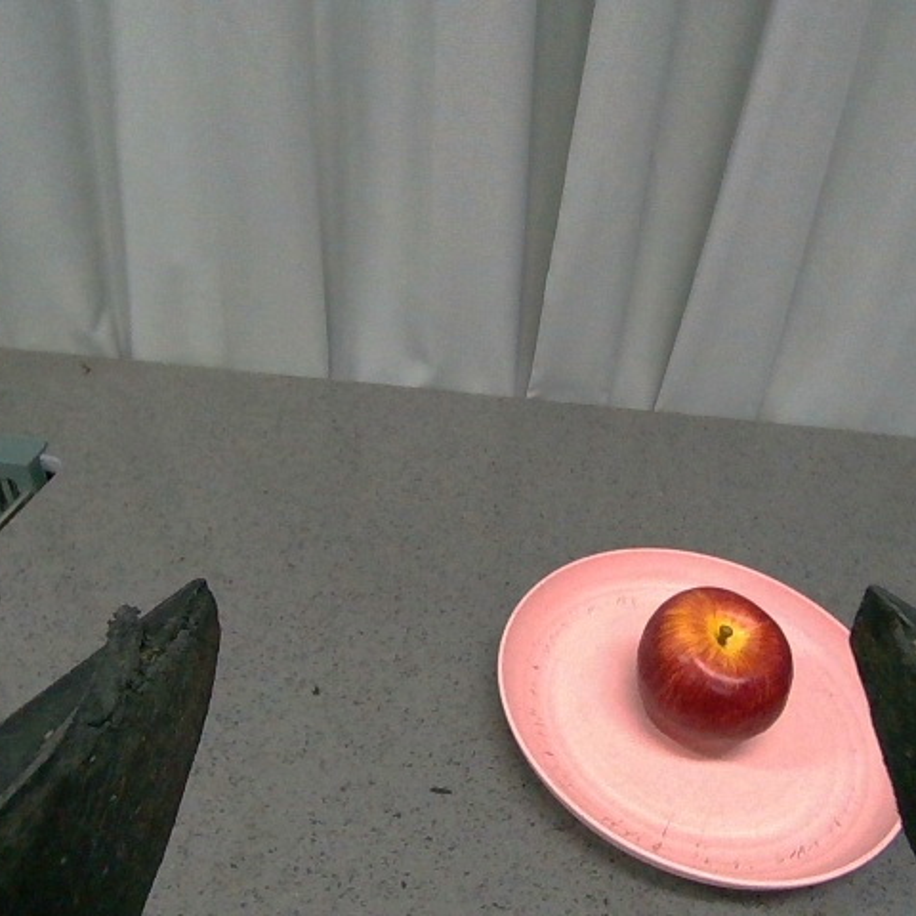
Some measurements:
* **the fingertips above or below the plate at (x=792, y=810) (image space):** above
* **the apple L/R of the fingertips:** right
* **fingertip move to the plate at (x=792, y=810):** right: 16.0 cm, then down: 27.5 cm, then forward: 16.7 cm
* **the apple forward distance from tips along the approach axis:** 20.2 cm
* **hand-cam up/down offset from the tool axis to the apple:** down: 21.1 cm
